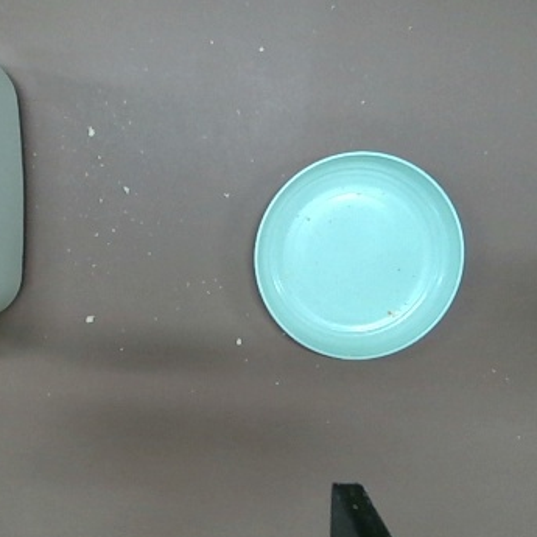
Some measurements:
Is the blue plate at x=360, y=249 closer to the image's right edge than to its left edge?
yes
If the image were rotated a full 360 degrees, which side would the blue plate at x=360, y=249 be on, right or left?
right
